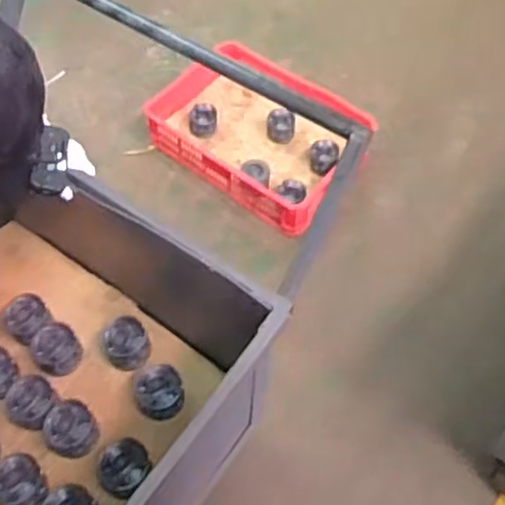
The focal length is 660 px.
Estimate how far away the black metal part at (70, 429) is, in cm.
123.1
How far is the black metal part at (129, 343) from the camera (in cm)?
134.3
